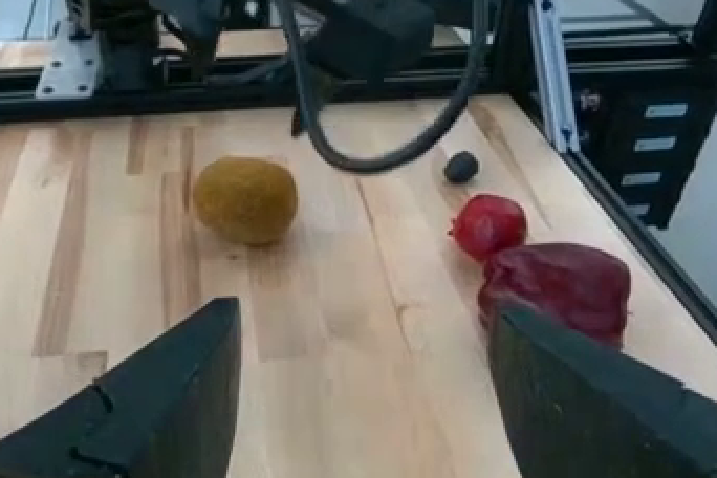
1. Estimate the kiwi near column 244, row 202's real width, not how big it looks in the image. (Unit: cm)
approximately 7.1 cm
